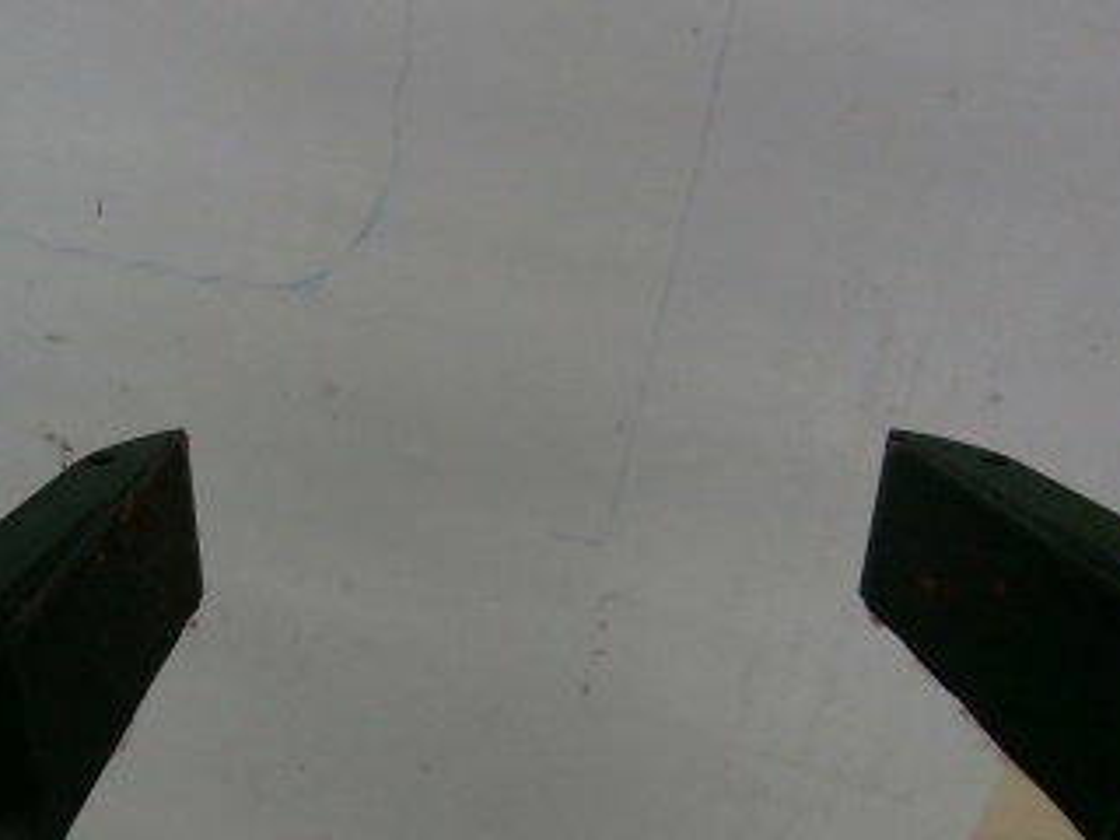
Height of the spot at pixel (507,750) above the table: 0.0 inches
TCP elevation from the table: 3.9 inches
